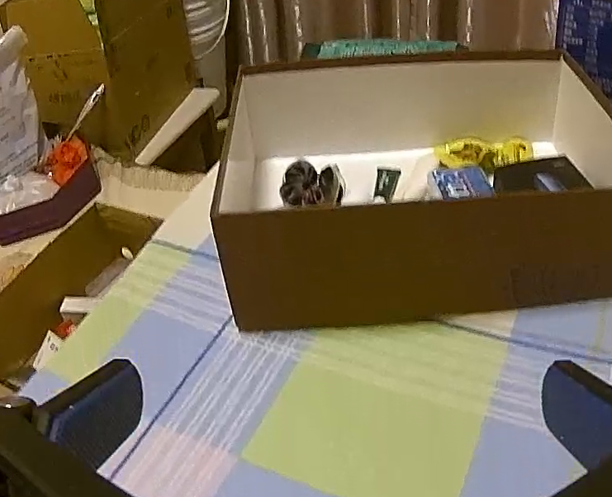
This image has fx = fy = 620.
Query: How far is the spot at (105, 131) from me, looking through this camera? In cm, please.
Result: 124.1
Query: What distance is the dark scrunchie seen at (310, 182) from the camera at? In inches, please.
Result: 22.6
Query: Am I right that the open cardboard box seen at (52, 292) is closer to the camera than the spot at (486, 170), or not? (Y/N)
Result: N
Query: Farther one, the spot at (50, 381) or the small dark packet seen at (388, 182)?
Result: small dark packet seen at (388, 182)
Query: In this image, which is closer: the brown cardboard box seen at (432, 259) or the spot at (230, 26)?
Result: brown cardboard box seen at (432, 259)
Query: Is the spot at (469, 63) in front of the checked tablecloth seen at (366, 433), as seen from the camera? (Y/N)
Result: N
